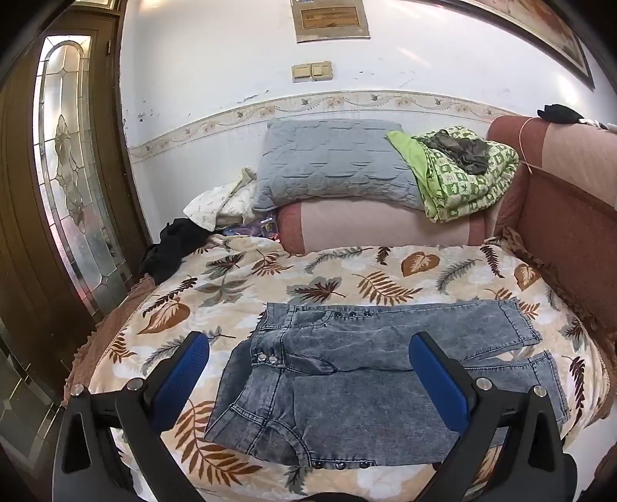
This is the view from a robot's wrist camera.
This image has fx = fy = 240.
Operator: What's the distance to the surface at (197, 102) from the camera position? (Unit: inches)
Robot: 34.5 inches
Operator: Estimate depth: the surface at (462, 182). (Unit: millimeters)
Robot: 595 millimeters
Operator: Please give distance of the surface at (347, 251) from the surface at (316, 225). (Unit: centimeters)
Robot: 14.2 centimeters
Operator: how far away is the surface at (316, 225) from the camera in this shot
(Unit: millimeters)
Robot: 822 millimeters
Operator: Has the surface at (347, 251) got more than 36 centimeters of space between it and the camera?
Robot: Yes
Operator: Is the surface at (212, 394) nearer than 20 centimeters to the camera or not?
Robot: No
